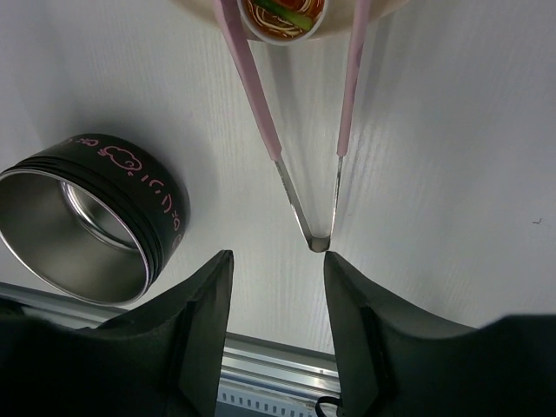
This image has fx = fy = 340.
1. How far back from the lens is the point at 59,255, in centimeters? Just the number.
27.0
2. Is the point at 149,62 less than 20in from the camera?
yes
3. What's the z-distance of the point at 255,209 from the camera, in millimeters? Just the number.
259
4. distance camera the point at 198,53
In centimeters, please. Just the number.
20.2
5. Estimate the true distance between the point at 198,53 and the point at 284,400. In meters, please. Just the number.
0.392
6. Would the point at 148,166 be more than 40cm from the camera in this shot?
no
